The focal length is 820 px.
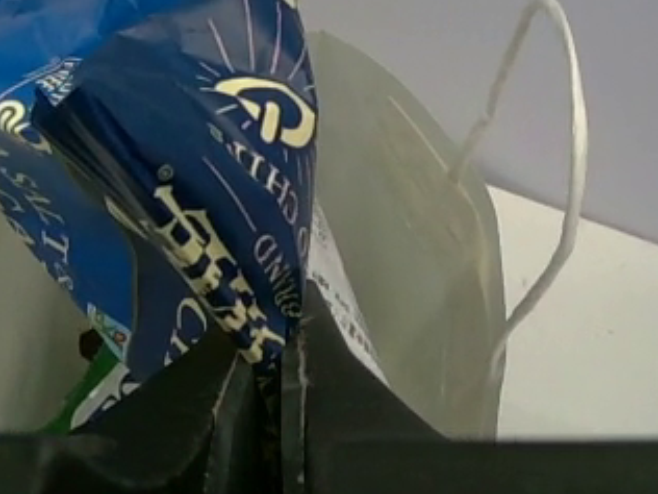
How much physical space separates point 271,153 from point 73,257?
52 millimetres

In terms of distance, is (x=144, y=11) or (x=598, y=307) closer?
(x=144, y=11)

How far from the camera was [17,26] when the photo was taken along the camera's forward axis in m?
0.143

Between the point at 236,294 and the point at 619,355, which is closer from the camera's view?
the point at 236,294

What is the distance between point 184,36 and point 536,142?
462mm

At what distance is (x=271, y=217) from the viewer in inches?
4.66

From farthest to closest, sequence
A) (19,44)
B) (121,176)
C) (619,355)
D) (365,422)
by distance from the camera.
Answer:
(619,355)
(19,44)
(121,176)
(365,422)

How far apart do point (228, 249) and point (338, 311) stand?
0.087 feet

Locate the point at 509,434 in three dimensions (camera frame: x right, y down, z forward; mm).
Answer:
(110, 114, 506)

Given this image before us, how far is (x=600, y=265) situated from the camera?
1.860ft

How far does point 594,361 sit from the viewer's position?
1.736 ft

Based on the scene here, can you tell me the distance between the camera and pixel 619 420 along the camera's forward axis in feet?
1.672

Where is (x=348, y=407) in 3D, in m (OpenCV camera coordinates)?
(0.002, 0.017, 0.090)

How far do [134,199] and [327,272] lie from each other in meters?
0.041

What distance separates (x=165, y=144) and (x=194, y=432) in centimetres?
4.5

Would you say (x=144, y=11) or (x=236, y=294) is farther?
(x=144, y=11)

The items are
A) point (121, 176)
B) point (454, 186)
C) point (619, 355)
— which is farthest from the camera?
point (619, 355)

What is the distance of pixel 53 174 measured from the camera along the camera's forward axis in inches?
5.22

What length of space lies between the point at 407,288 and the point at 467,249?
4.1cm

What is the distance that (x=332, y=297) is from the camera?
0.139m

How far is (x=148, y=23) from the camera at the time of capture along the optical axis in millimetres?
119

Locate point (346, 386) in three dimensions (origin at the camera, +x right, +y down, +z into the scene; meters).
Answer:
(0.002, 0.016, 0.096)

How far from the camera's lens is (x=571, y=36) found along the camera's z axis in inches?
18.44
